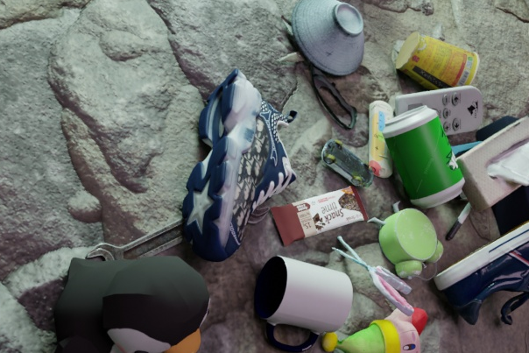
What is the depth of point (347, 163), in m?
1.152
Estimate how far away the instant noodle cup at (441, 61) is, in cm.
132.9
